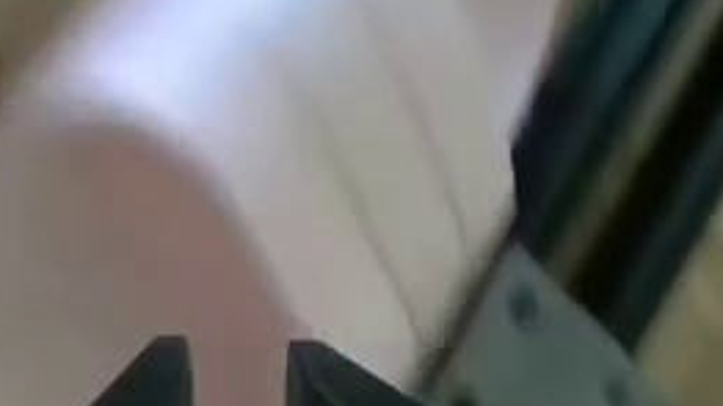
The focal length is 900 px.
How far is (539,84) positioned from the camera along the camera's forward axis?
267 mm

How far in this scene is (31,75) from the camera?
6.74 inches

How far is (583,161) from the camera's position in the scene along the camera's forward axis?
0.866 ft

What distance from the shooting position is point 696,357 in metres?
0.340

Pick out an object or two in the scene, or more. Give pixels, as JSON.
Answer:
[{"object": "pink slide", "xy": [318, 89]}]

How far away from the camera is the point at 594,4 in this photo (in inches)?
10.80

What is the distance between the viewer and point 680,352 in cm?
33.3
